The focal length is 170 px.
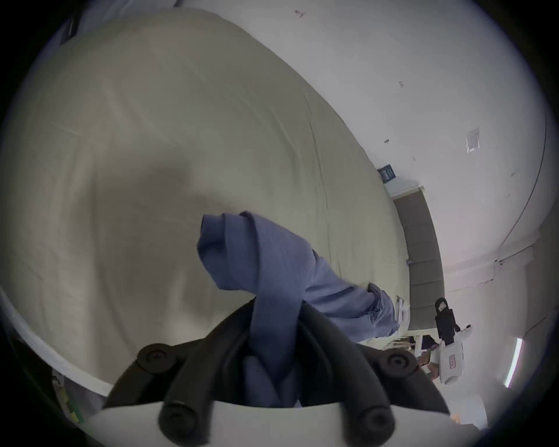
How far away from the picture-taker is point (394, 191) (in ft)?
4.307

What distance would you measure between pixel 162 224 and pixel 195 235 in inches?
1.44

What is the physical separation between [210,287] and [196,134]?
0.190 m

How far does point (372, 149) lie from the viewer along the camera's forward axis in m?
1.021

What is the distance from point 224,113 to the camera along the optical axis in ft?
0.711

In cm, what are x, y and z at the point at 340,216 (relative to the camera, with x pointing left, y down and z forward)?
(-14.5, -1.9, 38.1)

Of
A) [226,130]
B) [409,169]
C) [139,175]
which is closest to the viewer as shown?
[139,175]

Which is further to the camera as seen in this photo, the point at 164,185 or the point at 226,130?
the point at 226,130

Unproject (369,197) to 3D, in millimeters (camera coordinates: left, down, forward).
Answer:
(-385, -114, 641)

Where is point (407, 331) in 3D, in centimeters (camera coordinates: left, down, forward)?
(-86.8, 73.6, 74.2)

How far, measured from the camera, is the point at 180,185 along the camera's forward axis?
0.155 meters

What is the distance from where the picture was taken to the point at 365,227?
503 mm

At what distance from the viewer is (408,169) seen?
1063 millimetres

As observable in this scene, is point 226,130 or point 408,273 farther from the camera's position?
point 408,273

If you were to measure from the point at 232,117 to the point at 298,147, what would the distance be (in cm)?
16.0

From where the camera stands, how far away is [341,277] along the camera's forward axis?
1.047 feet

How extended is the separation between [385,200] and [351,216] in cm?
71.8

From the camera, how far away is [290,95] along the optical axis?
41.5 cm

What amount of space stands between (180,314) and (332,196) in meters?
0.372

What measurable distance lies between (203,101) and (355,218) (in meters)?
0.459

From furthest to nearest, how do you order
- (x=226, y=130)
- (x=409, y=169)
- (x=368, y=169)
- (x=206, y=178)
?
(x=409, y=169) → (x=368, y=169) → (x=226, y=130) → (x=206, y=178)

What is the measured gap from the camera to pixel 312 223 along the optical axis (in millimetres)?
294

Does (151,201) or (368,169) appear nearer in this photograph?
(151,201)
